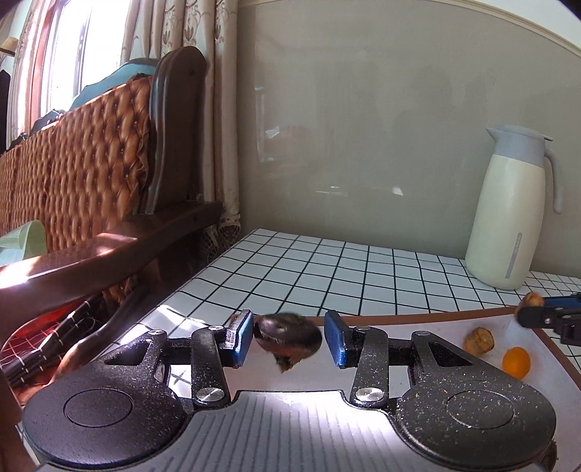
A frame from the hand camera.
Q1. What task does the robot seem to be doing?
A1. Picking up or placing small items at a tray

Q2. What distance separates the tufted leather sofa at 91,156 from the camera? [cm] Answer in a sentence.
A2. The tufted leather sofa at 91,156 has a depth from the camera of 45.2 cm.

Q3. how much behind point 295,348 is point 153,171
[cm] Tell me briefly.
A3. Depth-wise, point 153,171 exceeds point 295,348 by 29.8 cm.

Q4. Camera-to-point 522,234 range? [cm] Answer in a sentence.
A4. Seen from the camera, point 522,234 lies at a depth of 31.2 cm.

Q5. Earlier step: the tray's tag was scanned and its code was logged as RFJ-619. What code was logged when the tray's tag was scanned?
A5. RFJ-619

Q6. Report the depth value at the white tablecloth at 327,269. [cm] Answer in a sentence.
A6. The camera's distance to the white tablecloth at 327,269 comes out to 42.0 cm.

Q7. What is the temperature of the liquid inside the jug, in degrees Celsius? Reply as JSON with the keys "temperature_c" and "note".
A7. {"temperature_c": null, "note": "The photo can't show the temperature of anything inside the jug."}

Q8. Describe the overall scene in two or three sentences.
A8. A robot's black gripper is in the foreground by a brown-rimmed tray with a pale inside, with a dark, rounded item between its fingertips. The tray sits on a white surface with a dark grid pattern, where a pale jug also stands. A brown tufted seat and curtains are on the left, and a plain pale wall is behind.

